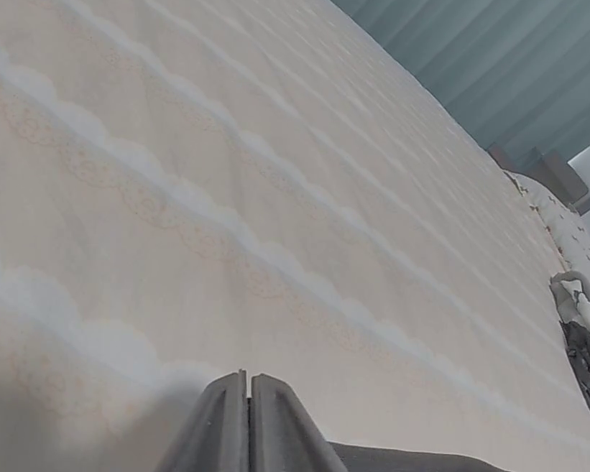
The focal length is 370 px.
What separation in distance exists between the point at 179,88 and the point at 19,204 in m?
0.13

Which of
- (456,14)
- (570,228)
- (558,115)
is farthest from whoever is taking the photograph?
(558,115)

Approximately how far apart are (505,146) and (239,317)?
75.43 inches

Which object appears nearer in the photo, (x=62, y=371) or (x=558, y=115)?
(x=62, y=371)

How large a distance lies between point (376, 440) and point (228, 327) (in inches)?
3.59

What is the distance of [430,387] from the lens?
21.8 centimetres

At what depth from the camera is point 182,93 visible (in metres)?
0.20

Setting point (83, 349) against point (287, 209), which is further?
point (287, 209)

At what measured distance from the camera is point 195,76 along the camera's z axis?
221mm

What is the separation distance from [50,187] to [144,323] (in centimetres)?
6.0

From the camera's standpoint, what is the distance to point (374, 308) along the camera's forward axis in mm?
221

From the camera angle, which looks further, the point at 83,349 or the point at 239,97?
the point at 239,97

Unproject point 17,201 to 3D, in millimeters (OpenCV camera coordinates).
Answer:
(-92, -10, 104)

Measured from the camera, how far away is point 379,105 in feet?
1.69

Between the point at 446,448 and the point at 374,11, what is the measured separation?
1.53 metres

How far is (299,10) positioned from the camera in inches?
22.33

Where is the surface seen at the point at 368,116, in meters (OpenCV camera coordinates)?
(0.092, -0.145, 0.442)

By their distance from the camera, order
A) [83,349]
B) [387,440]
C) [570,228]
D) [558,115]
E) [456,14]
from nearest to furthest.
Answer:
[83,349]
[387,440]
[570,228]
[456,14]
[558,115]

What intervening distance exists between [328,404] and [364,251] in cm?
11.6

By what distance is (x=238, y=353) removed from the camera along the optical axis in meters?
0.14

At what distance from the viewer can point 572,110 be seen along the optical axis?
4.952 ft

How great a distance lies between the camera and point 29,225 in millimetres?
104

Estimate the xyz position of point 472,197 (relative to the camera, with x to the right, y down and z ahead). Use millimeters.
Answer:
(303, -59, 608)
